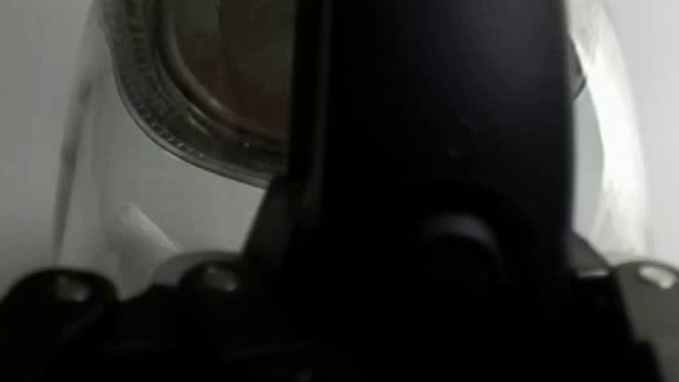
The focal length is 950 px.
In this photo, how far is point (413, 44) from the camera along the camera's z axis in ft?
0.425

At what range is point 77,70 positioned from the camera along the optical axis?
1.344ft

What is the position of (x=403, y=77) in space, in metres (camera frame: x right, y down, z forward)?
(0.008, -0.015, 0.129)

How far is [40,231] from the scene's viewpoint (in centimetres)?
42.7

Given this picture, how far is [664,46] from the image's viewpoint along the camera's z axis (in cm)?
46.8

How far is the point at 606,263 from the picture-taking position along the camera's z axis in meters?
0.145

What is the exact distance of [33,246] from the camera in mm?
429

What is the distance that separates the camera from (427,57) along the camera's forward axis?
0.425ft

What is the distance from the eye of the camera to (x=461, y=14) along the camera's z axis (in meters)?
0.131

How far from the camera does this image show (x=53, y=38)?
405 mm
